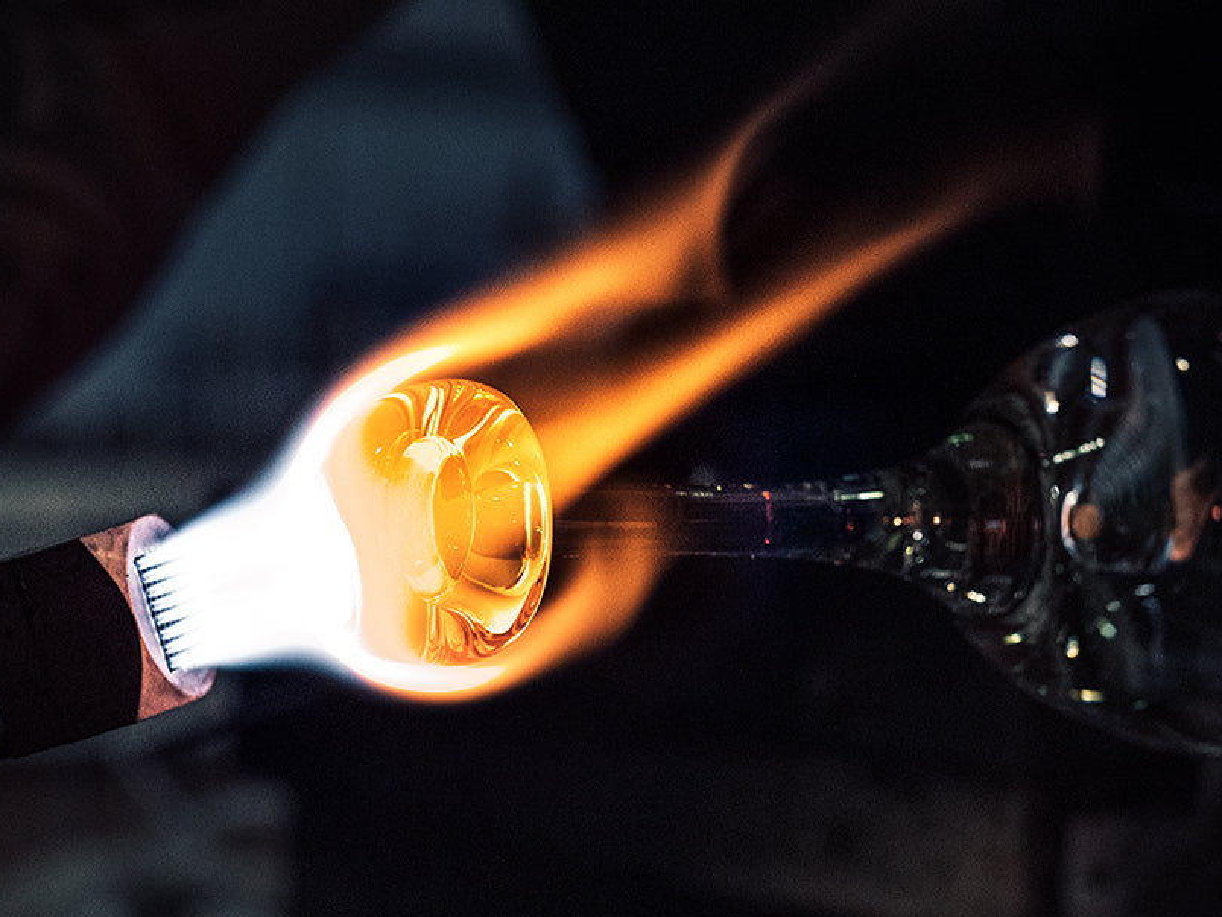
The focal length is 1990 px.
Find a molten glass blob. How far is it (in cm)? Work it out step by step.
Location: (444, 520)
Opposite edges: (438, 382), (450, 662)
Apparent span = √((450 − 438)² + (662 − 382)²) = 280 px
Physical span ≈ 6.0 cm
Distance from the camera = focal length × physical span ÷ apparent span = 1990 × 6.0 ÷ 280 = 42.6 cm
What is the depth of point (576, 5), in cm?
69.9
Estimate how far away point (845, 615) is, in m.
0.54
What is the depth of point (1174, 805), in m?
0.50
